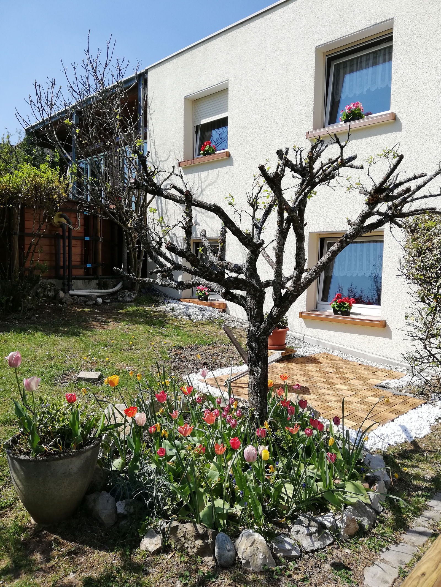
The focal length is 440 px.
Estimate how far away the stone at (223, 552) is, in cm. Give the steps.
Edge pixels: (224, 533), (224, 567)
Physical size: about 16.0 cm
Apparent size = 567 - 533 = 34 px
Distance from the camera = focal length * physical size / apparent size = 440 * 16.0 / 34 = 207.1 cm
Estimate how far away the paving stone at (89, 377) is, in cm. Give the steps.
Edge pixels: (76, 376), (101, 377)
Physical size: about 25.4 cm
Apparent size = sqrt((101 - 76)^2 + (377 - 376)^2) = 25 px
Distance from the camera = focal length * physical size / apparent size = 440 * 25.4 / 25 = 447.0 cm
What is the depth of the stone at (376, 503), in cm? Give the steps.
Edge pixels: (376, 492), (376, 512)
Physical size: about 11.8 cm
Apparent size = 512 - 492 = 20 px
Distance from the camera = focal length * physical size / apparent size = 440 * 11.8 / 20 = 259.6 cm
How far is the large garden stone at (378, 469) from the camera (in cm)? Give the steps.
Edge pixels: (373, 454), (386, 489)
Physical size: about 24.2 cm
Apparent size = sqrt((386 - 373)^2 + (489 - 454)^2) = 37 px
Distance from the camera = focal length * physical size / apparent size = 440 * 24.2 / 37 = 287.8 cm
